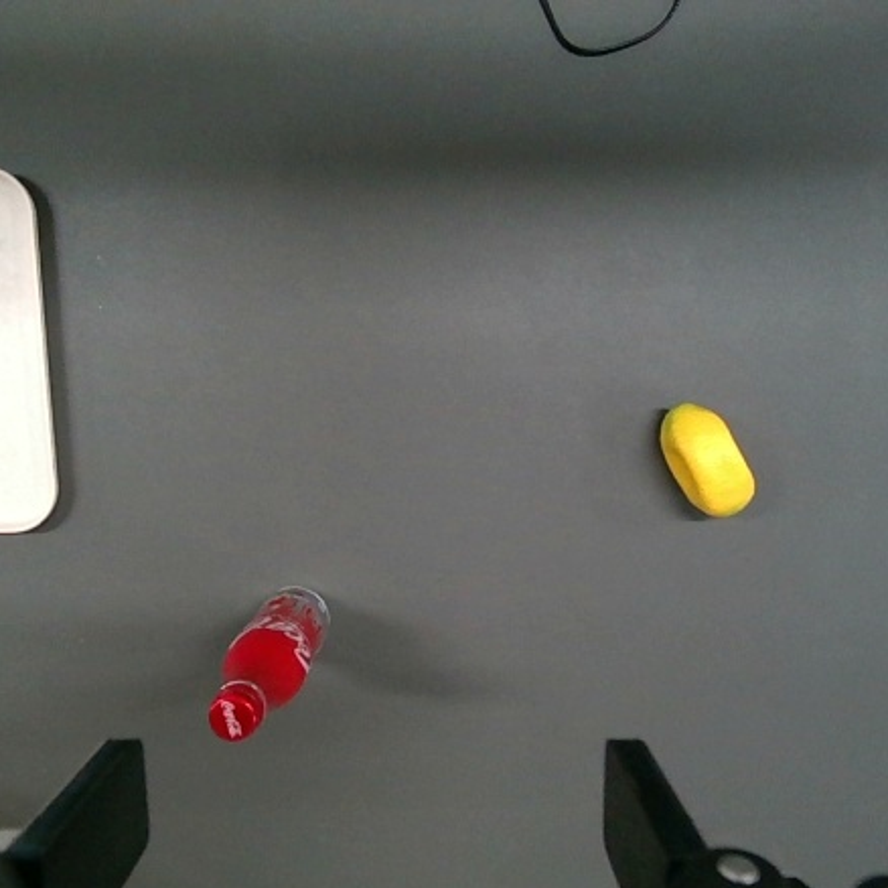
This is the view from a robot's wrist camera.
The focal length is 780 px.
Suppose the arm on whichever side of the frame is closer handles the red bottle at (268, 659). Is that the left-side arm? yes
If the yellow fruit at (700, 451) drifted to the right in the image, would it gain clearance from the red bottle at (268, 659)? yes
